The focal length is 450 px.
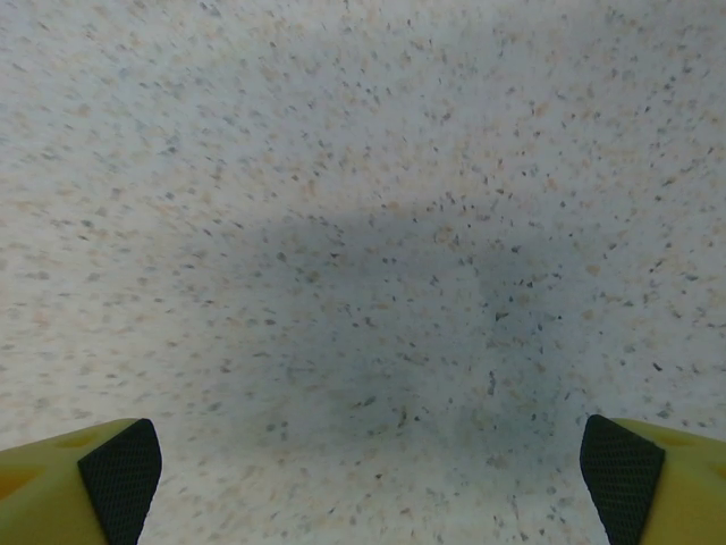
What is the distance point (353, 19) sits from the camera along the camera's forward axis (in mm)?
194

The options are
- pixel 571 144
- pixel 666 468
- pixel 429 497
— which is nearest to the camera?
pixel 666 468

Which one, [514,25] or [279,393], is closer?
[279,393]

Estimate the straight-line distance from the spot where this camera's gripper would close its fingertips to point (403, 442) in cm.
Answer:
5.9

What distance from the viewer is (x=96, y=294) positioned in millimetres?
162

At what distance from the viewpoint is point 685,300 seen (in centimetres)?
15.9

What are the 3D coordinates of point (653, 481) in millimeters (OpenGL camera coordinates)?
(47, -33, -71)

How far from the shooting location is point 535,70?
7.32 inches

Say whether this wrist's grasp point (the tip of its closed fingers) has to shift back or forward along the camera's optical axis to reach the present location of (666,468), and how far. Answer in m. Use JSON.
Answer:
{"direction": "back", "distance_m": 0.025}

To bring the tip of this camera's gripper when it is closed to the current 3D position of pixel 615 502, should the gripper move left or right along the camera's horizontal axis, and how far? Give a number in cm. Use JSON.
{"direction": "right", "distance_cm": 4.6}

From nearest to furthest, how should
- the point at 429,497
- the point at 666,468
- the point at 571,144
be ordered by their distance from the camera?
the point at 666,468 < the point at 429,497 < the point at 571,144

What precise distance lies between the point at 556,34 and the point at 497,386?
0.153m

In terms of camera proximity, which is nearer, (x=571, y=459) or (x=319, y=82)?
(x=571, y=459)

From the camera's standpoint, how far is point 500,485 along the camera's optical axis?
0.143 meters

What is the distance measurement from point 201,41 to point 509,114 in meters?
0.136

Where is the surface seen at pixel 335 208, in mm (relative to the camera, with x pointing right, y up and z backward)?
(-11, 26, -170)

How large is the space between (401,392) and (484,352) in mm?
32

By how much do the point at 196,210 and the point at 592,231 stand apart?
151 mm

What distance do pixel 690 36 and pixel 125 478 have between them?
257 millimetres

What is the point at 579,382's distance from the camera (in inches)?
5.97

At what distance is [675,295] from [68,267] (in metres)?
0.224

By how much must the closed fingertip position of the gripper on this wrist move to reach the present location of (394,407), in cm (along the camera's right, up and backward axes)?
(0.9, -0.9, -5.7)

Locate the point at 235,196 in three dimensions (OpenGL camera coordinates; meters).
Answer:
(-0.050, 0.031, -0.172)

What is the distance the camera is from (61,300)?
16.2 cm

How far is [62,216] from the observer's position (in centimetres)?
17.1

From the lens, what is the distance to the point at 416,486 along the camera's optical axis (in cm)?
14.3

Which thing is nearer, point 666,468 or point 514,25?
point 666,468
